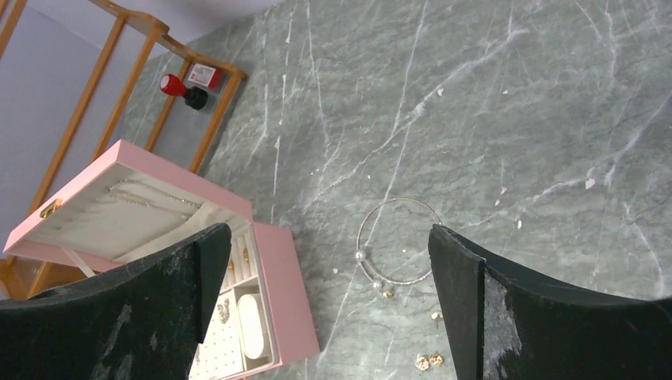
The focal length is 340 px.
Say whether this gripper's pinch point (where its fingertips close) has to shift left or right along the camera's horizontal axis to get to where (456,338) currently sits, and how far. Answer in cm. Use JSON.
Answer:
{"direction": "right", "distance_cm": 4.4}

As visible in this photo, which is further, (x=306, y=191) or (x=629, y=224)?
(x=306, y=191)

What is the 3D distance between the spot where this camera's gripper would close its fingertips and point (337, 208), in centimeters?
32.2

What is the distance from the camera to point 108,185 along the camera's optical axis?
35.6 centimetres

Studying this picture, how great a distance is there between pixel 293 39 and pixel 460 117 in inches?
13.27

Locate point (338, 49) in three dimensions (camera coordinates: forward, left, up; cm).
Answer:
(53.6, 0.5, 21.7)

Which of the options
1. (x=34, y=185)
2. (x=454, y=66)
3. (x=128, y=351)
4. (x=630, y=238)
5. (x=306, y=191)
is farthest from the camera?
(x=34, y=185)

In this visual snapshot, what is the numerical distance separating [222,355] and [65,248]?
0.816 feet

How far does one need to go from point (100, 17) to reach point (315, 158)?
0.611m

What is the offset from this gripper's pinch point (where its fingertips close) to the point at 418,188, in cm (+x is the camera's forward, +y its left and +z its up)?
(27.1, -9.9, 1.8)

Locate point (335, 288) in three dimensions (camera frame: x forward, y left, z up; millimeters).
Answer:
(445, 9, -130)

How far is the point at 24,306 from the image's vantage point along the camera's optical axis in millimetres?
63

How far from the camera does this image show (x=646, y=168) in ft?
1.036

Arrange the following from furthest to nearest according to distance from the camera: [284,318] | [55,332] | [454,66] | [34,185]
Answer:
[34,185] → [454,66] → [284,318] → [55,332]

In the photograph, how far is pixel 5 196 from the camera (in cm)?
65.4

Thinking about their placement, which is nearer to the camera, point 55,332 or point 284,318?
point 55,332

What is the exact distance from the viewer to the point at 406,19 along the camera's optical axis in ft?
1.594

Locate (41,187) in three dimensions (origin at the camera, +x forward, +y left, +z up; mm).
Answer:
(577, 510, 2)

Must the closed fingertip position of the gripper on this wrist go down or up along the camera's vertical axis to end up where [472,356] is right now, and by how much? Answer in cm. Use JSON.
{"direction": "down", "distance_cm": 3.1}

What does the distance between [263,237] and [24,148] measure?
2.001 ft

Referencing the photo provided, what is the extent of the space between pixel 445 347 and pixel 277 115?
16.40 inches

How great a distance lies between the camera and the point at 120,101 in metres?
0.518

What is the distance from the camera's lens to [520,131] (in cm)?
37.7

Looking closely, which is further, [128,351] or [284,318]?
[284,318]

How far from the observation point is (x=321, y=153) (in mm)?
506

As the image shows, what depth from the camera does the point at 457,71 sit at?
43.0cm

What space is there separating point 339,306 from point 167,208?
0.245 metres
